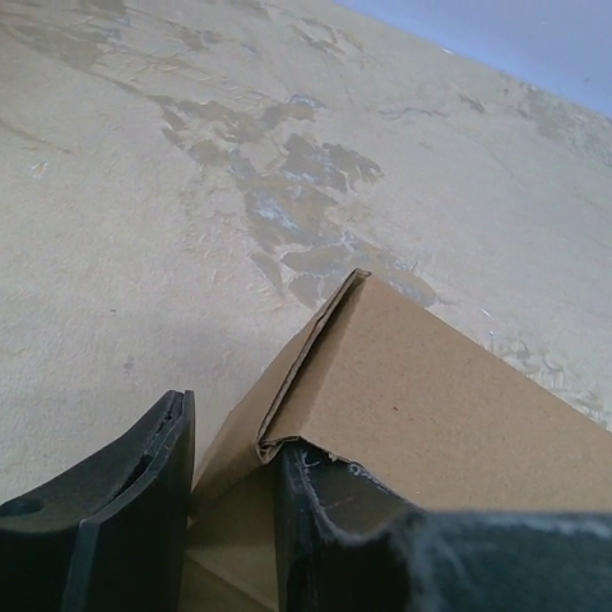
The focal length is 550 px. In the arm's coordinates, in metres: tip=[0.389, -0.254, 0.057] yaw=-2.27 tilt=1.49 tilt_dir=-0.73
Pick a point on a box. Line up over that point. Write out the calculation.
Box: pixel (380, 388)
Where the gripper would land: (187, 461)
Offset right in the picture ≈ 0.017 m
Offset up in the picture ≈ -0.016 m (measured parallel to the ground, though from here the point appears above the landing spot)
Picture right, in the arm's axes = (cos(yaw), sin(yaw)) = (cos(-2.27), sin(-2.27)) = (-0.644, -0.765)
Picture up, in the arm's axes = (-sin(yaw), cos(yaw)) = (0.765, -0.644)
Move = offset right × picture right + offset up × picture up = 0.017 × (-0.644, -0.765) + (-0.016) × (0.765, -0.644) = (-0.023, -0.003) m
Goal = tip + move = (0.389, -0.254) + (-0.023, -0.003) = (0.366, -0.257) m
Distance to move = √((-0.023)² + (-0.003)²) = 0.023 m
Lined up already (within 0.02 m)? 0.023 ≥ 0.02, so no
